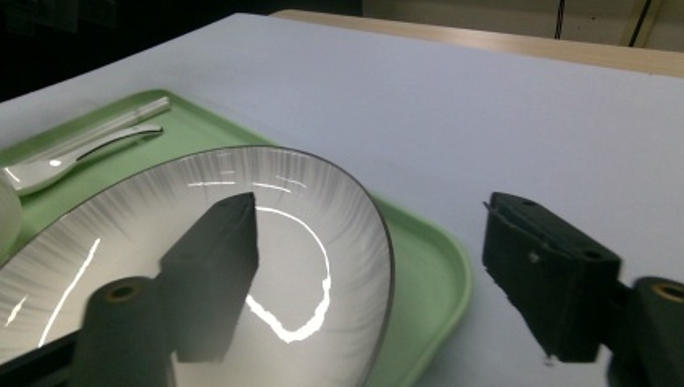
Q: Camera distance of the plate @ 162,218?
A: 0.207 m.
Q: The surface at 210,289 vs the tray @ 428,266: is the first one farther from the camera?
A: No.
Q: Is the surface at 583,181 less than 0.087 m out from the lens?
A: No.
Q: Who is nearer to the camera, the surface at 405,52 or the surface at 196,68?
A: The surface at 405,52.
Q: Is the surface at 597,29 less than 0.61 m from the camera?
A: No.
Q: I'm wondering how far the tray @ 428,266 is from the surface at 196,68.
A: 0.392 m.
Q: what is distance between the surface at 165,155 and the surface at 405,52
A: 0.252 m.
